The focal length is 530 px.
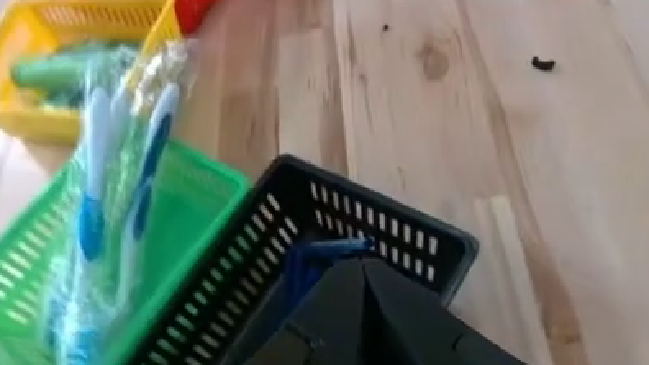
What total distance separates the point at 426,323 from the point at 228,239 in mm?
198

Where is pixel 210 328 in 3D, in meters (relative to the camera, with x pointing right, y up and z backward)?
(-0.059, -0.076, -0.273)

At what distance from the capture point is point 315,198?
28.7 centimetres

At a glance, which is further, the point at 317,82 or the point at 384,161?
the point at 317,82

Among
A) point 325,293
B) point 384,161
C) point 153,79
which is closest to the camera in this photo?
point 325,293

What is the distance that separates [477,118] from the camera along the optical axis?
0.337 m

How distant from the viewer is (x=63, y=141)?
1.308ft

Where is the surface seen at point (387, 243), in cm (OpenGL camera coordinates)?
(3.2, -3.1, -27.5)

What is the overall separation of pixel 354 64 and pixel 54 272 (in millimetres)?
240

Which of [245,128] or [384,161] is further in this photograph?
[245,128]

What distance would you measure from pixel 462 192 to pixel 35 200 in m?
0.247

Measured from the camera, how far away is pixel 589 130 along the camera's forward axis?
31.6 centimetres

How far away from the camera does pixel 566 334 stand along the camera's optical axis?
0.258m

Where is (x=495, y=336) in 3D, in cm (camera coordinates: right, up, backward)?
(8.5, -7.7, -26.5)

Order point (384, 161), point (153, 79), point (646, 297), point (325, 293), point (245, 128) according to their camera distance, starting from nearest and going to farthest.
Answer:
1. point (325, 293)
2. point (646, 297)
3. point (153, 79)
4. point (384, 161)
5. point (245, 128)

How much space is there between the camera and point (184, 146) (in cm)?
29.2

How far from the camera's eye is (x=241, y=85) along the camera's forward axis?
0.400 metres

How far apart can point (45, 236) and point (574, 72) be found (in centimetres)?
34.0

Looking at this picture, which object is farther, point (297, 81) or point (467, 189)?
point (297, 81)

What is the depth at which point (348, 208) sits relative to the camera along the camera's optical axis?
0.907 feet

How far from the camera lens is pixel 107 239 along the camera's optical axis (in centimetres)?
27.9

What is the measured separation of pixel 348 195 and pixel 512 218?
9.8 cm

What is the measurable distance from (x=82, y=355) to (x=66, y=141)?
0.193 metres
